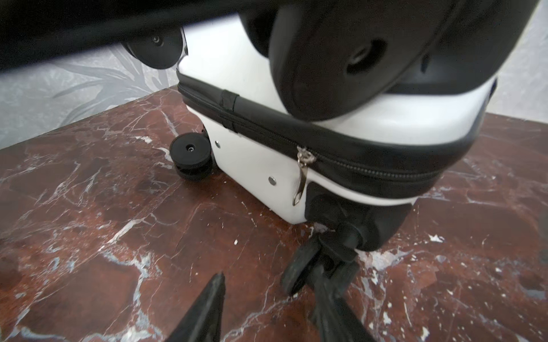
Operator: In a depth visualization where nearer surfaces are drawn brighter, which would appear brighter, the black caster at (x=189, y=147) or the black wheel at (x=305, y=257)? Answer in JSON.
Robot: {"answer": "the black wheel"}
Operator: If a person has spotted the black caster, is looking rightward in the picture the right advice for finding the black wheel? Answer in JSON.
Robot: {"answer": "yes"}
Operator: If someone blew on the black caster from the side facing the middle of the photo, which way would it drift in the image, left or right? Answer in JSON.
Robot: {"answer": "left"}
